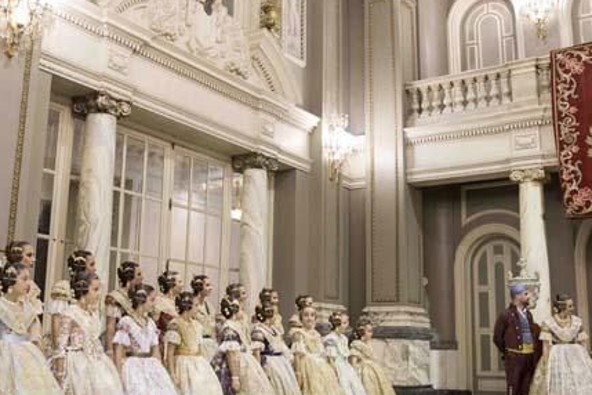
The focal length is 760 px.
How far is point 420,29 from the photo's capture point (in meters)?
12.3

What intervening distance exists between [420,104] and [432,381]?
4.09 m

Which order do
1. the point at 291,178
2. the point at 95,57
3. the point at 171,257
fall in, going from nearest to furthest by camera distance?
the point at 95,57 < the point at 171,257 < the point at 291,178

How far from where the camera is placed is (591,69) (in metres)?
10.5

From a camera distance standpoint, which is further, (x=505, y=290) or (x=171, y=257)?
(x=505, y=290)

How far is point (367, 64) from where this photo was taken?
11.5m

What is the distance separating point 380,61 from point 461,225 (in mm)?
2903

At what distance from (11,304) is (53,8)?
3523mm

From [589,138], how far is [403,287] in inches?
124

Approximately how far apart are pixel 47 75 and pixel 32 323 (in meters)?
3.13

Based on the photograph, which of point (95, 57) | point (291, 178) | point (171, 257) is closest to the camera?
point (95, 57)

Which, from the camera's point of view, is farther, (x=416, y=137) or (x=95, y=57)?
(x=416, y=137)

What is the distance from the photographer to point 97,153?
24.0ft

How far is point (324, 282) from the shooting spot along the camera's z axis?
405 inches

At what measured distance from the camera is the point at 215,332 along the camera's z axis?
6.46m

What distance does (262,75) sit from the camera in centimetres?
1003

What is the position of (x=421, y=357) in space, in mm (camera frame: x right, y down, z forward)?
(1730, 2210, 10818)

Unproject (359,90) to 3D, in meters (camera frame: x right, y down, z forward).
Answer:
(0.94, -1.60, 11.52)

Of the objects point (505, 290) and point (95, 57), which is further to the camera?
point (505, 290)

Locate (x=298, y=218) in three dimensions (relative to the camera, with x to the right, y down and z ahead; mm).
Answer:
(29, 283, 10232)

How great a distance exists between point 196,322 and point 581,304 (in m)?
7.38

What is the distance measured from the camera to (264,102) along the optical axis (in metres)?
9.68

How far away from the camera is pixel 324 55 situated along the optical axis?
1094cm
